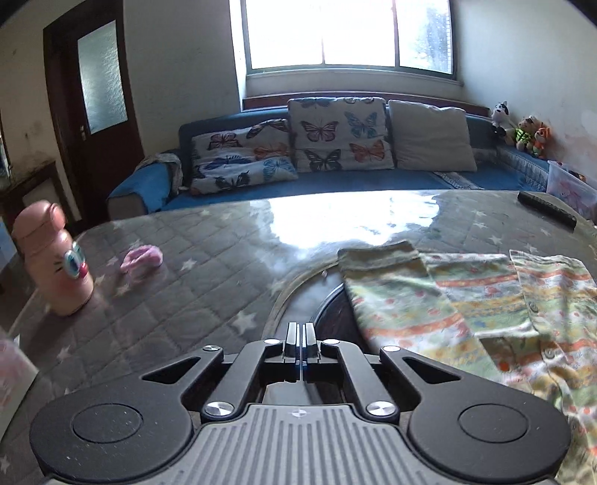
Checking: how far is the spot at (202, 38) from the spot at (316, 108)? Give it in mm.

954 mm

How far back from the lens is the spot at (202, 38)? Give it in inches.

51.4 in

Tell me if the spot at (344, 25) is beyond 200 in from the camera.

no

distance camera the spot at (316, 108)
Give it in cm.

149.5 cm

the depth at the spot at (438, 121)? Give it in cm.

150.5 cm

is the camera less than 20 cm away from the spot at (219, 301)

no

